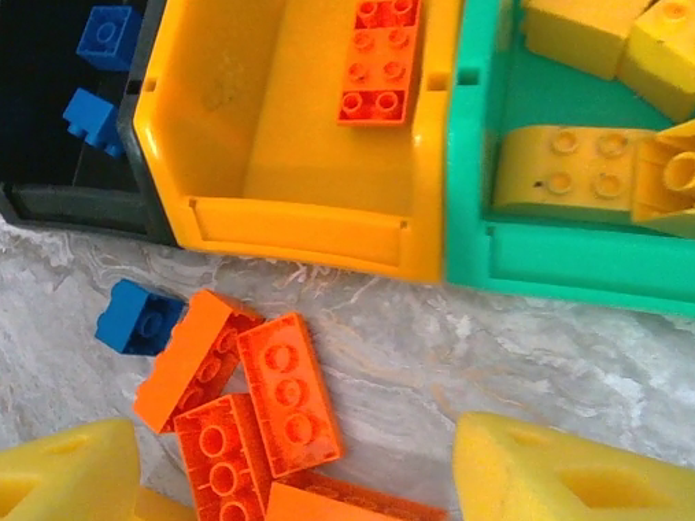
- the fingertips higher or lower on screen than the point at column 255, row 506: higher
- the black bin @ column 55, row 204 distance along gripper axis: 192 mm
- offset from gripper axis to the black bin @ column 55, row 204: 123 mm left; 31 mm down
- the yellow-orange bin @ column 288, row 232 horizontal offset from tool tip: 1 mm left
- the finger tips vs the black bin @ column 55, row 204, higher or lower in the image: lower
